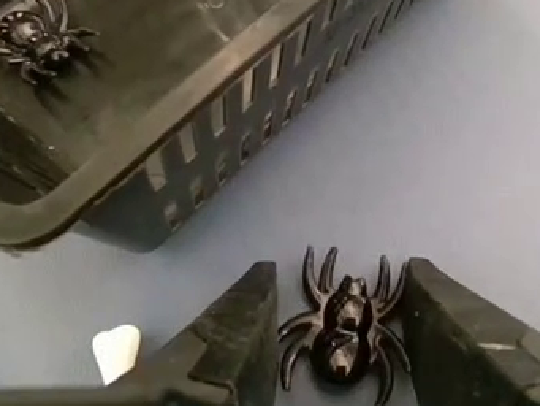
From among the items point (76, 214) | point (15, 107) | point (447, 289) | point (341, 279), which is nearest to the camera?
point (76, 214)

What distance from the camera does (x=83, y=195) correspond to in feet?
0.207

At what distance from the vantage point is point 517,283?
0.109m

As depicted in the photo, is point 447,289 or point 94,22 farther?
point 94,22

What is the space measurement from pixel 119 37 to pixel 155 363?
0.104m

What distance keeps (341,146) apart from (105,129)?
5.8 centimetres

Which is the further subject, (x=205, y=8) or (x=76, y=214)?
(x=205, y=8)

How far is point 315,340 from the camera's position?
103mm

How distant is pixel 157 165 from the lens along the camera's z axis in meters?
0.077

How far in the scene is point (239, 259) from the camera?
11.5 cm

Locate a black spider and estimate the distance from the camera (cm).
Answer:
(342, 335), 10.2 cm

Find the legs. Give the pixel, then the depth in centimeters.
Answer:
(296,346), 10.3 centimeters

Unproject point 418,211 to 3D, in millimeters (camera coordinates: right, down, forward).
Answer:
(34, 2, 118)

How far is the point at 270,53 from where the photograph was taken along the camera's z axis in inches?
3.19

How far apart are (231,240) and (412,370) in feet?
0.154

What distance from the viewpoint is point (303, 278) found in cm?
11.1

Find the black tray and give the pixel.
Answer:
(186, 126)

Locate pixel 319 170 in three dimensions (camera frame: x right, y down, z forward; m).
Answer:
(0.012, -0.008, 0.124)

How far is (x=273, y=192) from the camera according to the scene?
0.122 meters

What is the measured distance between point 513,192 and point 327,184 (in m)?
0.044
